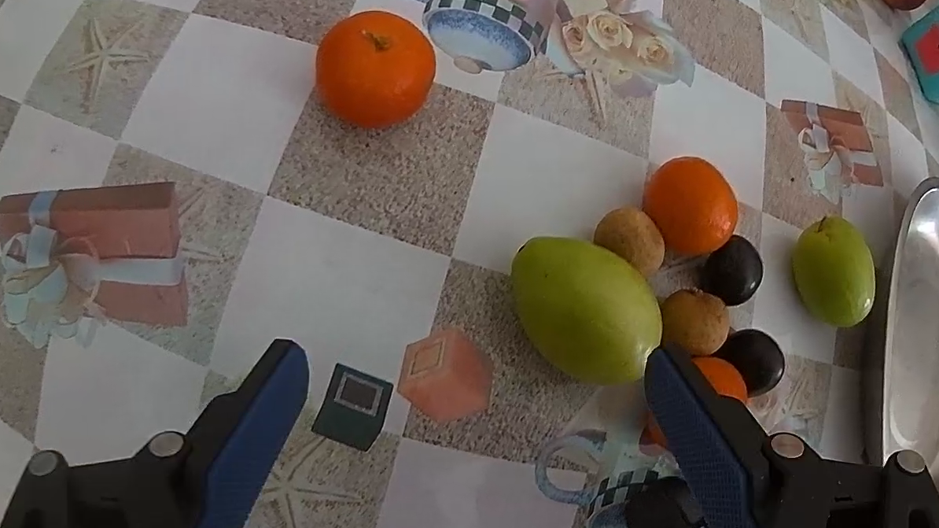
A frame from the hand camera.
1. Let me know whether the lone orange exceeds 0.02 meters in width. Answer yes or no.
Yes.
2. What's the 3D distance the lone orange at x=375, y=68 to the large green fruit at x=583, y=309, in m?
0.092
